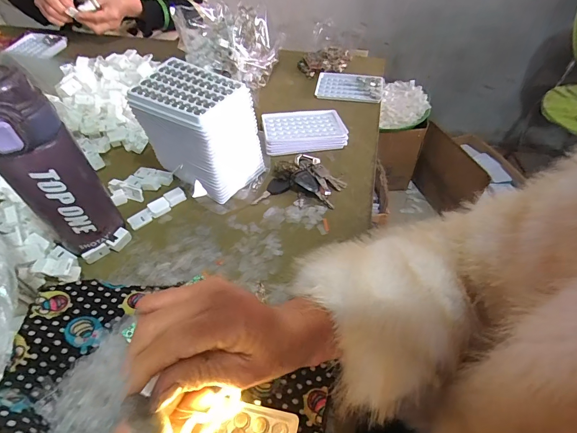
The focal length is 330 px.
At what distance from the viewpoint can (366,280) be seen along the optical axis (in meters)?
0.272

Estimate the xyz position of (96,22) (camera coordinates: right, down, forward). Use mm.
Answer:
(-456, -462, 794)

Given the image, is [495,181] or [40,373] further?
[495,181]

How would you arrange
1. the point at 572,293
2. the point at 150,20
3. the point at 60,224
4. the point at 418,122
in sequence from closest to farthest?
the point at 572,293 < the point at 60,224 < the point at 150,20 < the point at 418,122

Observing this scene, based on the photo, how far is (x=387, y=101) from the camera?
4.090 ft

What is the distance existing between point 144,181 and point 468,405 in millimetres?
468

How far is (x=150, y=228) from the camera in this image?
431mm

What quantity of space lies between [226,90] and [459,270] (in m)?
0.322

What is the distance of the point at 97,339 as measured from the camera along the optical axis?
1.034 feet

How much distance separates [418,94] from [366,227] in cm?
107.2

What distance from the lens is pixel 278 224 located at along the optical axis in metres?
0.424

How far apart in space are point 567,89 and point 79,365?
59.45 inches

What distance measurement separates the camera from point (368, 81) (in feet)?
2.127

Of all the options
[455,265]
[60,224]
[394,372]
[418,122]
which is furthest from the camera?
[418,122]

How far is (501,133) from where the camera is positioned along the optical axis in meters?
1.457

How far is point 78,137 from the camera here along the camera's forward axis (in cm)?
56.0

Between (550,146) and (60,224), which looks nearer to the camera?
(60,224)

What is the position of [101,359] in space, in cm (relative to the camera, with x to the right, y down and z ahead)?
(-17.4, 13.3, 30.5)

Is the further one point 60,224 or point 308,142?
point 308,142

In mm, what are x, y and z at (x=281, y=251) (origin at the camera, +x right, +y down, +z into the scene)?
(-8, 43, 392)

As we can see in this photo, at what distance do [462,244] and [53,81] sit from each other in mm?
741

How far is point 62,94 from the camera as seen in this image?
1.880ft

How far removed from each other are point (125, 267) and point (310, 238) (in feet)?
0.729
